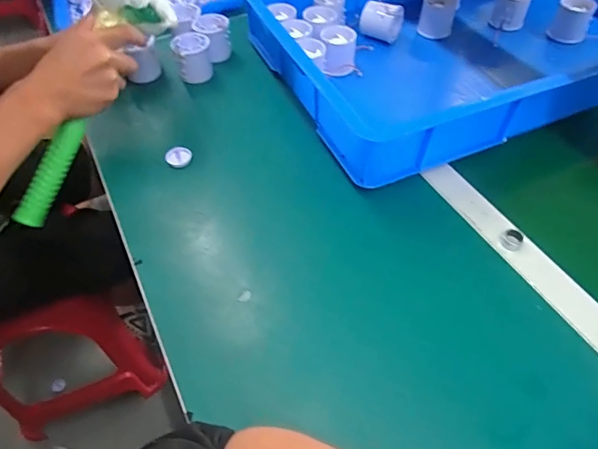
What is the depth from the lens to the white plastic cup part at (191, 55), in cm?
65.2
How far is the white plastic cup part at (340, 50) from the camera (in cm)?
64.3
